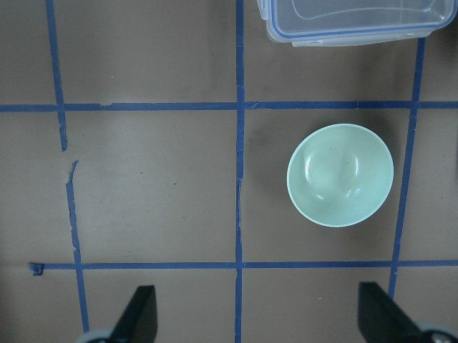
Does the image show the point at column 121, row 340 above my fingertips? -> No.
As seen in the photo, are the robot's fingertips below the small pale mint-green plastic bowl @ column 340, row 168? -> Yes.
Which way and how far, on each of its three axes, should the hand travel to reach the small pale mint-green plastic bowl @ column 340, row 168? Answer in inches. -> 5.6 inches right, 1.1 inches up and 12.2 inches forward in the gripper frame.
